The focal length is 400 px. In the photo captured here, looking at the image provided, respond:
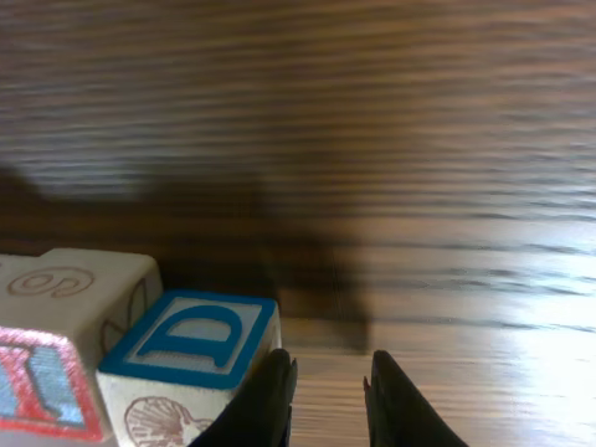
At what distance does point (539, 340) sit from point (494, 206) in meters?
0.037

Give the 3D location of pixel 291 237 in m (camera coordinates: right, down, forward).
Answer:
(-0.001, 0.003, 0.094)

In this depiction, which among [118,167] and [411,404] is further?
[118,167]

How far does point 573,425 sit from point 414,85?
0.096 metres

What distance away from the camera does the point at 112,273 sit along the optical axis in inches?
3.75

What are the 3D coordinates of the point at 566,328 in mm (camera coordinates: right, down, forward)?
(62, 24, 88)

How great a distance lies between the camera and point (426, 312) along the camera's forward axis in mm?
94

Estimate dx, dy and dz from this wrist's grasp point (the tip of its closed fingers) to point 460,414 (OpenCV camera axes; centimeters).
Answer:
(3.7, 1.7, 1.1)

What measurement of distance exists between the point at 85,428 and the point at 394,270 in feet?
0.245

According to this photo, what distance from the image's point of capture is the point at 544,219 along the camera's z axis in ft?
0.261

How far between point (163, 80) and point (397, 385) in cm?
7.6

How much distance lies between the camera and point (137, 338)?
89 millimetres

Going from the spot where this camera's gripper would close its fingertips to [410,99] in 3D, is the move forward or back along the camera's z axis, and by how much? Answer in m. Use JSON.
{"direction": "back", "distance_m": 0.018}

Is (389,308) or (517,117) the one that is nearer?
(517,117)

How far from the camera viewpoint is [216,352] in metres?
0.084

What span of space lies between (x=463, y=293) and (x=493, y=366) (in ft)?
0.076

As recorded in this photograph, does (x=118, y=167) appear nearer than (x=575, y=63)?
No

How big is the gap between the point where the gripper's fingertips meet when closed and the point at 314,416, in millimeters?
30

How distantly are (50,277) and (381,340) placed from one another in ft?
0.260

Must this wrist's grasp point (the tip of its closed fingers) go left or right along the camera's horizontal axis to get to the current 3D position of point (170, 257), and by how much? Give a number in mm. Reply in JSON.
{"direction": "left", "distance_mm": 39}

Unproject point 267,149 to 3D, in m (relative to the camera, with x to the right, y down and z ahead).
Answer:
(-0.006, -0.016, 0.086)

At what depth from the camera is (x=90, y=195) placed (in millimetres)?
100

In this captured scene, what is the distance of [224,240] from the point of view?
0.098 metres

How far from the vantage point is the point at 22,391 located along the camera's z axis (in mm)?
86

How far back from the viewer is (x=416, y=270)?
0.091m
